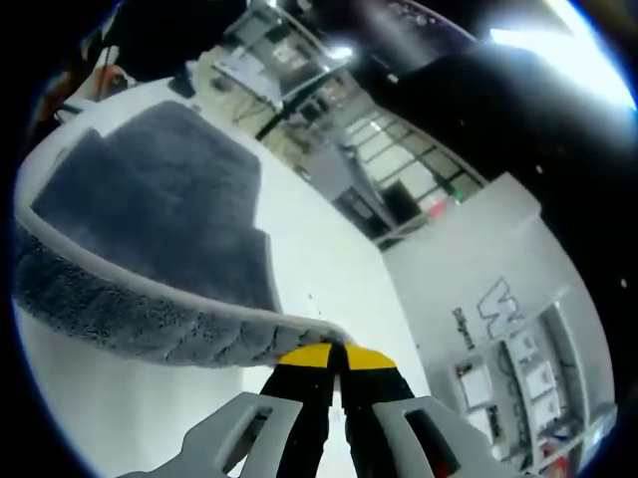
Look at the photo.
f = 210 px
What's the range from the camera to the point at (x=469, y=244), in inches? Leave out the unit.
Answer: 86.9
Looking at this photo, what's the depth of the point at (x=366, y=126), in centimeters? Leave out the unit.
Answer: 533.7
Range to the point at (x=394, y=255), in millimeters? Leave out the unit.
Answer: 2790
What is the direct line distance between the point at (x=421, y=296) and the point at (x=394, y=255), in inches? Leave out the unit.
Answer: 27.0
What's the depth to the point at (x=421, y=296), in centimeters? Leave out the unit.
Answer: 237.1
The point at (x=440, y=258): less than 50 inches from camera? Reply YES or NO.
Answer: NO
